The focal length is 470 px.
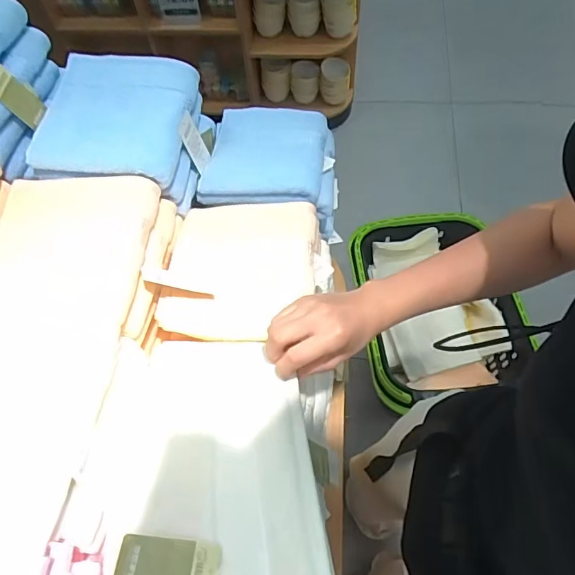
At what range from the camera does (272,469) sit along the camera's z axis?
0.41m

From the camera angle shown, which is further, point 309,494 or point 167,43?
point 167,43

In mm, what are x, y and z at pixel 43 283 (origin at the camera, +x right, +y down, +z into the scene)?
(-243, -4, 467)

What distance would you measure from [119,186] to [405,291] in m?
0.33

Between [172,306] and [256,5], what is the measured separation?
4.953ft

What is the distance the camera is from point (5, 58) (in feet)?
1.79

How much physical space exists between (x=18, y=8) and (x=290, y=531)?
0.63 metres

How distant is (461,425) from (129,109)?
50.8 centimetres

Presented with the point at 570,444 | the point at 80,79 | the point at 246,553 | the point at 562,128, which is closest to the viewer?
the point at 570,444

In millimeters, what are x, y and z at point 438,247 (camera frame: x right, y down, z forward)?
(417, -112, 1298)

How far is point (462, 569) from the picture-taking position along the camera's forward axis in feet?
1.24

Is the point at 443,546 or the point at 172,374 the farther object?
the point at 172,374

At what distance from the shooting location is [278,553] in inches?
14.91

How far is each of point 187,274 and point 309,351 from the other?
0.664 feet

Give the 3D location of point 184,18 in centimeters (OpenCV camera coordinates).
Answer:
(-37.7, -98.6, 171.8)

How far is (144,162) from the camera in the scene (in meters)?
0.54

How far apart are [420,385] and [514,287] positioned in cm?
72.1

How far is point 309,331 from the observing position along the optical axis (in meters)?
0.39

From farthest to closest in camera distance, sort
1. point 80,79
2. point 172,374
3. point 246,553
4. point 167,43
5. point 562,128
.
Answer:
1. point 562,128
2. point 167,43
3. point 80,79
4. point 172,374
5. point 246,553

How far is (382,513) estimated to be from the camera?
107.9 cm

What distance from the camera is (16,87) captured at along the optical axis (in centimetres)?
54.1

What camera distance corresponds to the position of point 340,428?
761 millimetres

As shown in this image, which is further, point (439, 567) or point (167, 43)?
point (167, 43)
